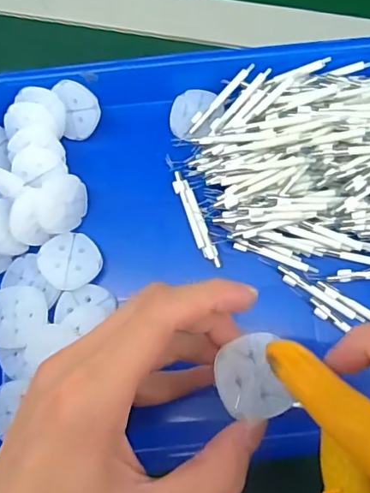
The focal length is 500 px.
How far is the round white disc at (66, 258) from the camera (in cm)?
30.2
